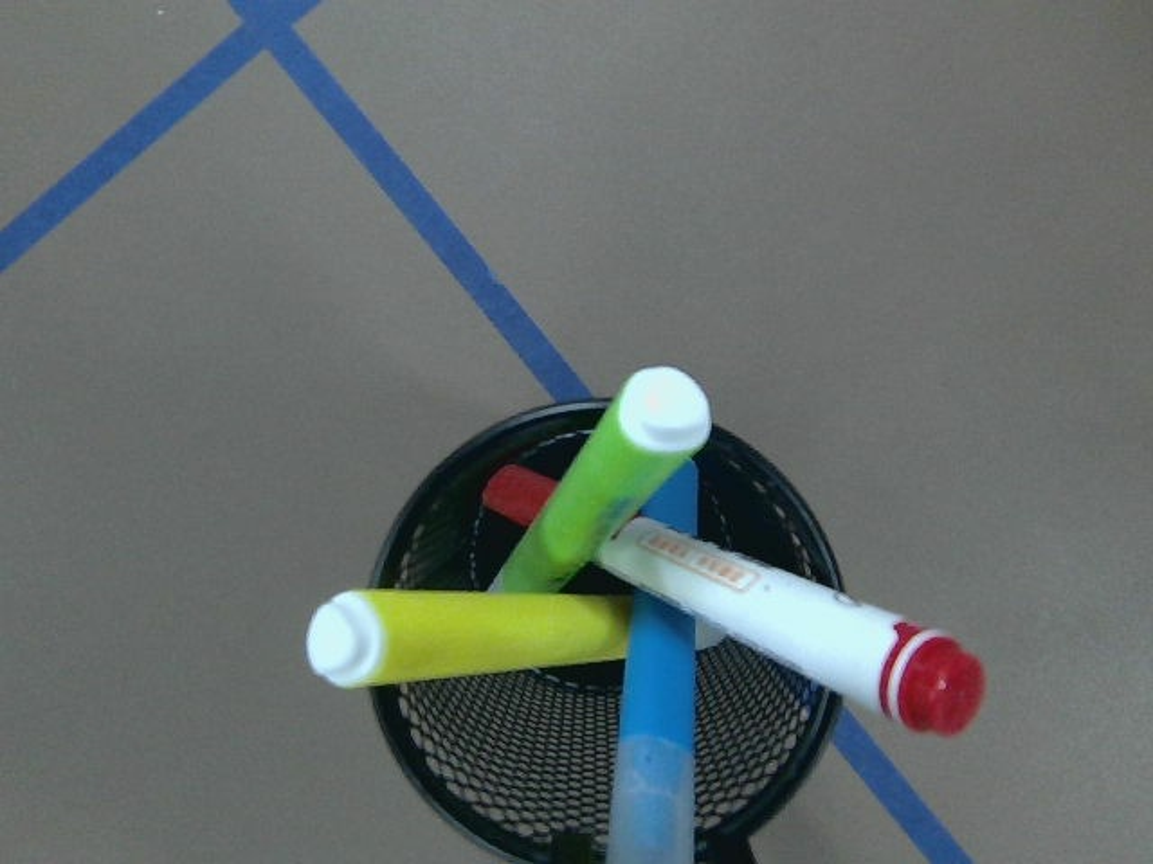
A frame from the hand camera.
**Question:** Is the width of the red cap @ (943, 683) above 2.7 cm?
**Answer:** no

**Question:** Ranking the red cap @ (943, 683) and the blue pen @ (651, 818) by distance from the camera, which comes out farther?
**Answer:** the blue pen

